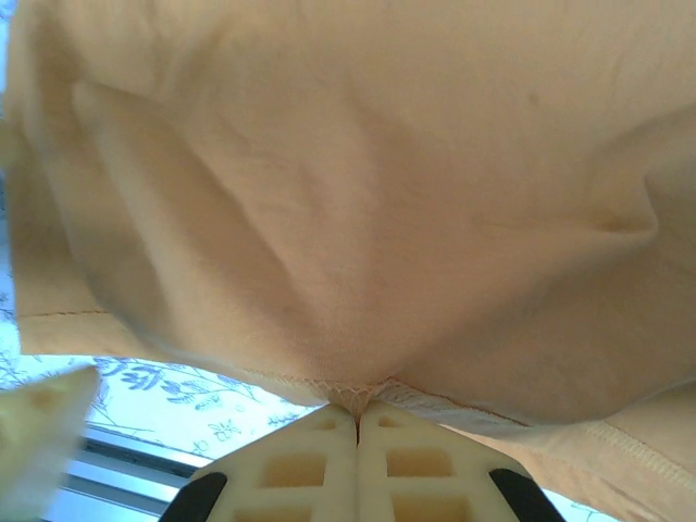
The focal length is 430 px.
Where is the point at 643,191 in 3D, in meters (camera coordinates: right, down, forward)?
(0.130, -0.031, 0.187)

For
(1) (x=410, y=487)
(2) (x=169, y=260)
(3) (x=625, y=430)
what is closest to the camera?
(1) (x=410, y=487)

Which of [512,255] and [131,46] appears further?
[131,46]

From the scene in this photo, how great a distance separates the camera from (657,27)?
0.196 meters

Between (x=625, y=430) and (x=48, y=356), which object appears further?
(x=48, y=356)

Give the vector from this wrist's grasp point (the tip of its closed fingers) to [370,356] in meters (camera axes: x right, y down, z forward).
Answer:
(0.007, 0.005, 0.089)

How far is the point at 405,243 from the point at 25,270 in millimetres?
224

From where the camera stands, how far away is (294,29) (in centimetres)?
22.4

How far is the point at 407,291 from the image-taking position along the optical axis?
0.631ft

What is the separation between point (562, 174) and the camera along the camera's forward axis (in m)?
0.200

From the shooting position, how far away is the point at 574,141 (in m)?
0.200

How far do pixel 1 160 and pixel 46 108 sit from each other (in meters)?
0.043

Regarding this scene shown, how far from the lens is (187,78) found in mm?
235

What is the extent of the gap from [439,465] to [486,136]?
0.569 ft

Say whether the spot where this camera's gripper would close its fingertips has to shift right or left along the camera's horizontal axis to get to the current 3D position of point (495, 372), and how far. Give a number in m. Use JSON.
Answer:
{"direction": "right", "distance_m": 0.060}

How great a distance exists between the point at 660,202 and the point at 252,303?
0.187 metres

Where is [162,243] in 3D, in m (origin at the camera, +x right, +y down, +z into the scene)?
(-0.094, -0.009, 0.210)

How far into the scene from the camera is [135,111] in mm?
237

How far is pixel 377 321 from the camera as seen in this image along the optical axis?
7.44 inches

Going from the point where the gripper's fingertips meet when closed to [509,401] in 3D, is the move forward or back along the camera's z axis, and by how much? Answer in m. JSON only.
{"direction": "forward", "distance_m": 0.082}

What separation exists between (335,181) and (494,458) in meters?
0.161

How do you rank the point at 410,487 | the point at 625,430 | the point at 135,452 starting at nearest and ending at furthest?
the point at 410,487, the point at 625,430, the point at 135,452

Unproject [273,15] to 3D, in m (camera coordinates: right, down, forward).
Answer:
(-0.042, -0.132, 0.227)

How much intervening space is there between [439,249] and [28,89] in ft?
0.828

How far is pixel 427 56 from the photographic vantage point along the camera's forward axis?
0.213m

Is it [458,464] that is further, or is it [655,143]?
[655,143]

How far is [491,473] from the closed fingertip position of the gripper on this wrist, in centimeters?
3.7
